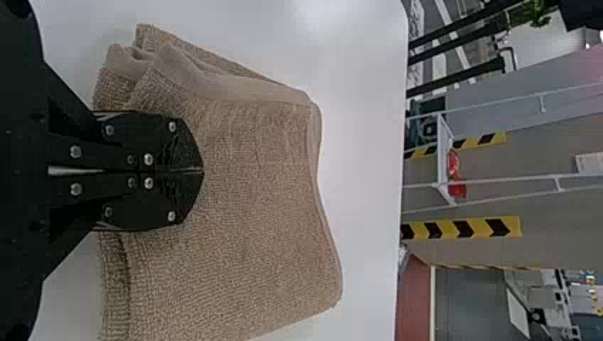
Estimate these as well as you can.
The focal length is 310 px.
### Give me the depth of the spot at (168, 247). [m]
Approximately 0.188 m

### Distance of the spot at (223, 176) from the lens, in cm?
Approximately 22.8 cm

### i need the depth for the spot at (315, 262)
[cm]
Approximately 27.9 cm

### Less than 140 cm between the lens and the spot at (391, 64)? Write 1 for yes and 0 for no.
1

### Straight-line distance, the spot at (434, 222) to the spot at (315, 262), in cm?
Approximately 196.8 cm

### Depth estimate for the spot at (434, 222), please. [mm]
Approximately 2037 mm

